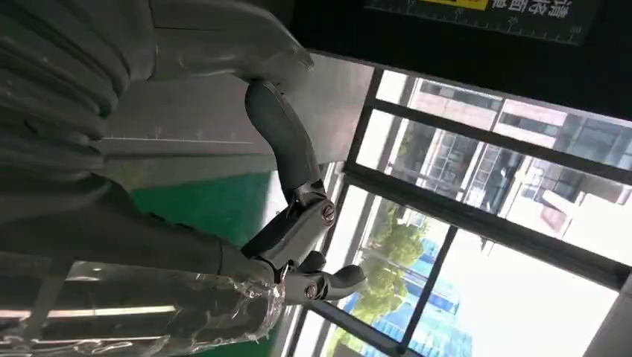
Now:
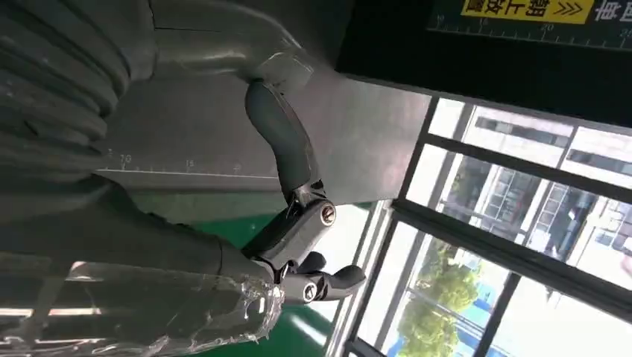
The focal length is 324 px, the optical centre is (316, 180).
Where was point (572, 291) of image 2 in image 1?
[503, 240]
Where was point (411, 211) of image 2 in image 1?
[361, 175]
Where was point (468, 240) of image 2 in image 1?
[414, 200]
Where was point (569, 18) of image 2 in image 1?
[474, 5]
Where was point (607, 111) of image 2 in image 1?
[499, 81]
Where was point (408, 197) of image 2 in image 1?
[357, 161]
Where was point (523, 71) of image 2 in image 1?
[441, 47]
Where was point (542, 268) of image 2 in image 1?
[477, 221]
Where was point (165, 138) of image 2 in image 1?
[133, 108]
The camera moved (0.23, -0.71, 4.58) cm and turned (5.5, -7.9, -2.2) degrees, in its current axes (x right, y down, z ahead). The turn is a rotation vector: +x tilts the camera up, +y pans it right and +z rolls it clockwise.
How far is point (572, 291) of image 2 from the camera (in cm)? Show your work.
In image 1: (503, 240)
Lens distortion: small
Corrected for the turn = (503, 240) rotated by (-5.5, 7.9, 2.2) degrees = (571, 290)
Shift in x = 571 - 572 = -1 px, too small to triangulate
Depth by eye ~ 167.0 cm
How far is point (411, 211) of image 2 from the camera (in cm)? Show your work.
In image 1: (361, 175)
Lens distortion: small
Corrected for the turn = (361, 175) rotated by (-5.5, 7.9, 2.2) degrees = (408, 209)
Shift in x = 408 - 411 = -3 px, too small to triangulate
Depth by eye ~ 222.6 cm
